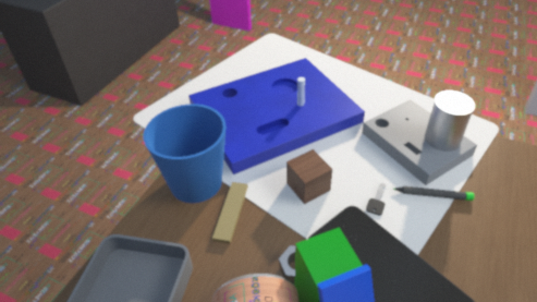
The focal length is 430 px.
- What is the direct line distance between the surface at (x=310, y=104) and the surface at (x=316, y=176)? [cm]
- About 14.9cm
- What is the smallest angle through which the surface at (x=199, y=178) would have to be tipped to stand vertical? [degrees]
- About 9 deg
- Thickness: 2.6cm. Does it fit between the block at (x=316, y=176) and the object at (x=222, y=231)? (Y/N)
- Y
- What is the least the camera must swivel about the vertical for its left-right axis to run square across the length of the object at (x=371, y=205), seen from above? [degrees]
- About 27 deg
